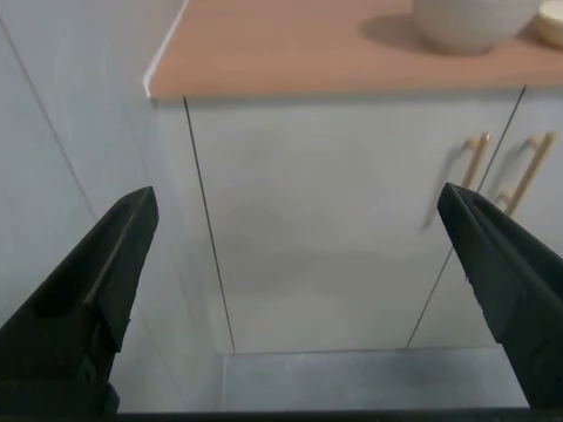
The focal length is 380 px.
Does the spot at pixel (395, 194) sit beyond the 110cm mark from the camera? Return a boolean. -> False
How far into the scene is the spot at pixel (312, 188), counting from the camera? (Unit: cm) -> 49.3cm.
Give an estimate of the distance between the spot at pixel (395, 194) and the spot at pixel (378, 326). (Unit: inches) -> 15.9in.
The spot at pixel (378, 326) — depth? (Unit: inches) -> 31.8in.
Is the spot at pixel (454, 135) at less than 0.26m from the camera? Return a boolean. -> False
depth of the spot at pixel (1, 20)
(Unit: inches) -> 6.4in.
